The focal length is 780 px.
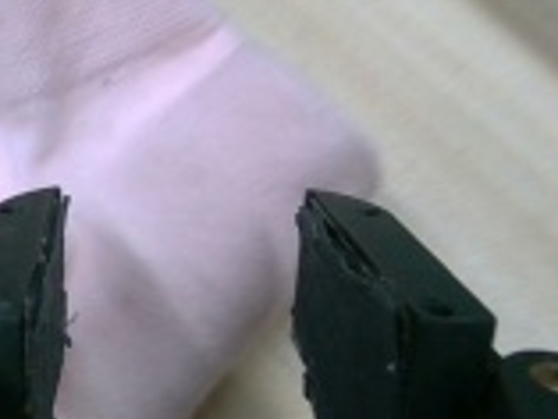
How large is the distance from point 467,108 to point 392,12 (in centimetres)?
2.5

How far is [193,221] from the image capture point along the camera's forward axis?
0.107 m

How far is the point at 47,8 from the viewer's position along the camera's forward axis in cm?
10.4

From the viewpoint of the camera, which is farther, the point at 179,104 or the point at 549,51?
the point at 549,51

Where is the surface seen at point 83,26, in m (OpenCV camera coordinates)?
(-0.028, -0.026, 0.107)

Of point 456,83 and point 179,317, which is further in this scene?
point 456,83

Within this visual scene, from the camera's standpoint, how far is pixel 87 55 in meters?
0.107

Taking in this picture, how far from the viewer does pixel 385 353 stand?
0.075 metres

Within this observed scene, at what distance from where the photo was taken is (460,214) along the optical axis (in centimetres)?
14.7

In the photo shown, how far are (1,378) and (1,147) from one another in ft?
0.169

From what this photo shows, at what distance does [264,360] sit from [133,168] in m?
0.045

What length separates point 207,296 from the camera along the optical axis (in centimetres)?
11.0

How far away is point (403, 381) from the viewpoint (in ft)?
0.237

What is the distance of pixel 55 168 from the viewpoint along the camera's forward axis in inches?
4.14

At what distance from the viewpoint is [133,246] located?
0.346ft

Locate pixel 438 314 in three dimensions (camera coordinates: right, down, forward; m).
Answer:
(0.014, 0.010, 0.075)

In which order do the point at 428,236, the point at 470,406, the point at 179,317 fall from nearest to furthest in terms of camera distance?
the point at 470,406 → the point at 179,317 → the point at 428,236

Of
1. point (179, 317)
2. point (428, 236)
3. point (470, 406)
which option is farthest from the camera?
point (428, 236)

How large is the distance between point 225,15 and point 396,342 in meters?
0.104

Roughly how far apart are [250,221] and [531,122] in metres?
0.071

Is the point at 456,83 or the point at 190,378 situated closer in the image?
the point at 190,378

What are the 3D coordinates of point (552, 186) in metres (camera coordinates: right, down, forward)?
(0.047, -0.004, 0.151)
